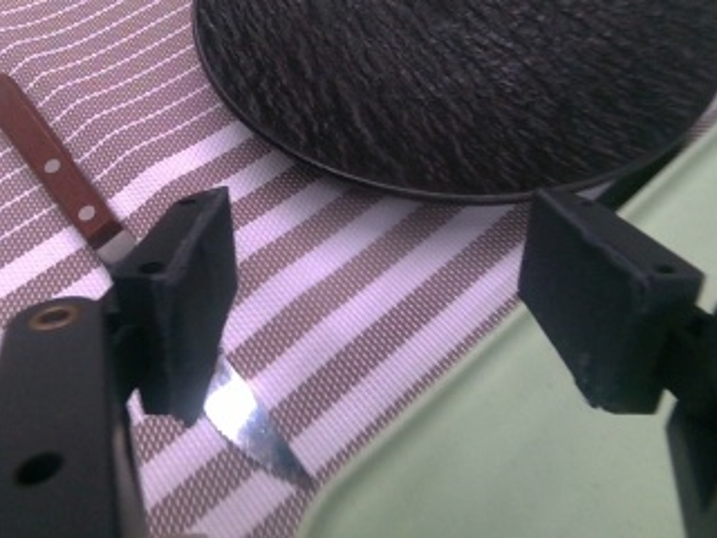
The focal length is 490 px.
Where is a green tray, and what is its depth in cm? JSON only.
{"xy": [498, 462], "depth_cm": 13.6}
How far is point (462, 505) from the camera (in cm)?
13.2
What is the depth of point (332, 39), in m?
0.201
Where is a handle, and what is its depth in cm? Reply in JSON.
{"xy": [1, 95], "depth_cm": 19.9}
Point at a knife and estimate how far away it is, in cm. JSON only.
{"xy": [236, 411], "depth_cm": 14.7}
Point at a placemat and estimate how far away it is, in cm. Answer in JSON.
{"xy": [379, 274], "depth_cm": 16.6}
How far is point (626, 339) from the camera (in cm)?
8.0
